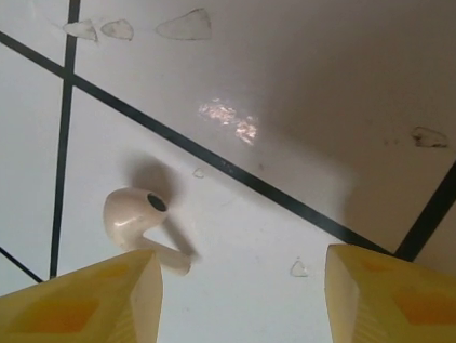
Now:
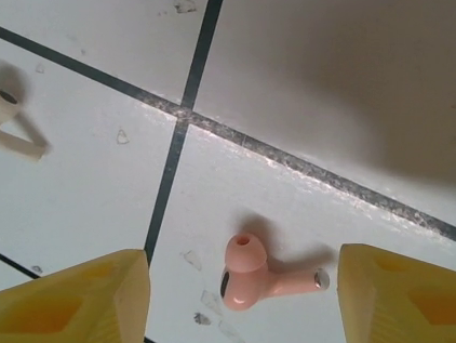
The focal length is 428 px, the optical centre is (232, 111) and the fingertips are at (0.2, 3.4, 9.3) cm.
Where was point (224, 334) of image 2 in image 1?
out of view
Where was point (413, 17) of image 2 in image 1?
out of view
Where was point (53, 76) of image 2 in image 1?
[214, 184]
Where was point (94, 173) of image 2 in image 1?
[253, 298]
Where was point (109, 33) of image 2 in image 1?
[304, 151]
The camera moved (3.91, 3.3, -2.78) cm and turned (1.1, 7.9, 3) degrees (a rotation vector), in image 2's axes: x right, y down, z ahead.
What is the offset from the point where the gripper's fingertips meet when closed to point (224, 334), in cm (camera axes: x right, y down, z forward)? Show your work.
Same point in image 1: out of view, so can't triangulate
Estimated depth ≈ 15.1 cm
Right of the camera = (x - centre x) × depth / focal length = (224 - 232) × 15.1 / 428 = -0.3 cm
Down from the camera = (y - centre y) × depth / focal length = (334 - 111) × 15.1 / 428 = 7.9 cm
From the fingertips = (right, down, depth) - fingertips = (-0.3, 7.9, 15.1) - (0.2, 3.4, 9.3) = (-0.5, 4.5, 5.8) cm
Would closing now pinch that exact spot? no
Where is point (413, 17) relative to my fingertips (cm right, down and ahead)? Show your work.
Same point in image 1: out of view, so can't triangulate
Estimated depth ≈ 9.6 cm
Right of the camera = (x - centre x) × depth / focal length = (413 - 232) × 9.6 / 428 = 4.1 cm
Down from the camera = (y - centre y) × depth / focal length = (17 - 111) × 9.6 / 428 = -2.1 cm
From the fingertips = (right, down, depth) - fingertips = (4.1, -2.1, 9.6) - (0.2, 3.4, 9.3) = (3.9, -5.5, 0.3) cm
Would closing now pinch that exact spot? no
